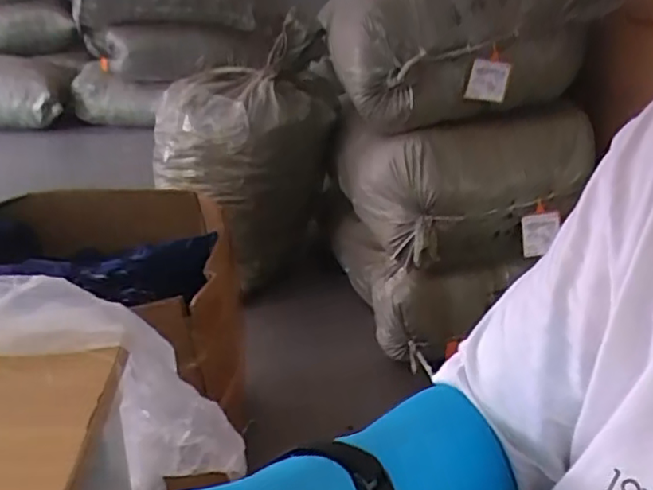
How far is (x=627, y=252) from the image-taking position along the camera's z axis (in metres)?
0.272

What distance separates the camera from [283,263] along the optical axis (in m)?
1.696

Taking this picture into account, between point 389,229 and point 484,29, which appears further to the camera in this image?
point 389,229

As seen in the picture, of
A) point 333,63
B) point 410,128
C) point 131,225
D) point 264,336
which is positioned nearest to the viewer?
point 131,225

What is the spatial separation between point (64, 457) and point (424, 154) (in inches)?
41.22

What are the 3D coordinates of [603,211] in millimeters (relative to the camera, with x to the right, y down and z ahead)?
(133, -16, 296)

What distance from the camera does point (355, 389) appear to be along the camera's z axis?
1511 mm

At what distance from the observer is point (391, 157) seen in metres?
1.294

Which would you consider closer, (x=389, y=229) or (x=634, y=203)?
(x=634, y=203)

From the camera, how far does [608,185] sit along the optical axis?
29.6 cm

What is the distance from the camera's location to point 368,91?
1.217 meters

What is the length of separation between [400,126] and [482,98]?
0.161 m

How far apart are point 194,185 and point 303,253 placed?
39.0 centimetres

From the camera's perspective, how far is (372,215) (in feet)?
4.225

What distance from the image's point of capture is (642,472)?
0.840 feet

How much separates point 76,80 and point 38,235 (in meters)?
0.738

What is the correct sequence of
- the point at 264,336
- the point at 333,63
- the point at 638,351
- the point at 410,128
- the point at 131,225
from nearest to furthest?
the point at 638,351, the point at 131,225, the point at 410,128, the point at 333,63, the point at 264,336

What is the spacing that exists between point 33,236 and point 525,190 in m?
0.974

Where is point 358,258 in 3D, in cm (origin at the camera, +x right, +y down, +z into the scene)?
(8.0, 3.3, 152.5)

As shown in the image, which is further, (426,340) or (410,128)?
(426,340)

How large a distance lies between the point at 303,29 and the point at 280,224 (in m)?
0.539

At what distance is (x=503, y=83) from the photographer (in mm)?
1171

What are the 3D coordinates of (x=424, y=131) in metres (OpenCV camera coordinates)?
(0.195, -0.225, 1.220)
